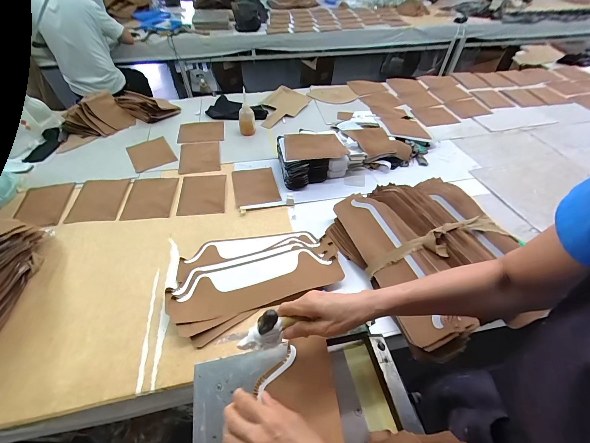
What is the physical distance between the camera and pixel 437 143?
112.3 cm

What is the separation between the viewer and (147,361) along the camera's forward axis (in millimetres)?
536

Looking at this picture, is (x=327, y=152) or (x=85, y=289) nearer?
(x=85, y=289)

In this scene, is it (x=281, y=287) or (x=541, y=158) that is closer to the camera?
(x=281, y=287)

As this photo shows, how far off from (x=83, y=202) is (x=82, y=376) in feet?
1.830

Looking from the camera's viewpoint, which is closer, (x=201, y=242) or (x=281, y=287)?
(x=281, y=287)

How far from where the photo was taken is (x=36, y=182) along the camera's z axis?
924mm

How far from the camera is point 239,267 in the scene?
0.683 meters

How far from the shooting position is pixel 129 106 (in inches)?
47.04

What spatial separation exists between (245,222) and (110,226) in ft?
1.319

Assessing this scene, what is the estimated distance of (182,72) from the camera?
2447mm

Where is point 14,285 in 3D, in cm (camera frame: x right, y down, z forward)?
(-67.2, 15.3, 63.3)

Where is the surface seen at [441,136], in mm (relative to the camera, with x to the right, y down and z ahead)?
(639, -368, 1151)

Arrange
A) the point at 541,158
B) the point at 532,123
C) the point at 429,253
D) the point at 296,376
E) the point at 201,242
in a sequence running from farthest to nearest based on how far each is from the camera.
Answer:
the point at 532,123 > the point at 541,158 > the point at 201,242 > the point at 429,253 > the point at 296,376

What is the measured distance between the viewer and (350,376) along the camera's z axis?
0.426 m

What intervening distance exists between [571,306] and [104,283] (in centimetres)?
85.2

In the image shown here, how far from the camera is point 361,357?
443mm

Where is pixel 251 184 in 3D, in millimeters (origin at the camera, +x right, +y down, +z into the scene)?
(-146, -124, 897)

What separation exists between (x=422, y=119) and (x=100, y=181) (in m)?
1.362

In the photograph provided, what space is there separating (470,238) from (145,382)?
2.576 ft

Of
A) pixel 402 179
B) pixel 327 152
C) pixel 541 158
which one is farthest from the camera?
pixel 541 158

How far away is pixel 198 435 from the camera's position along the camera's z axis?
373 mm

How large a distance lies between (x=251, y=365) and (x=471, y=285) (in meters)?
0.352
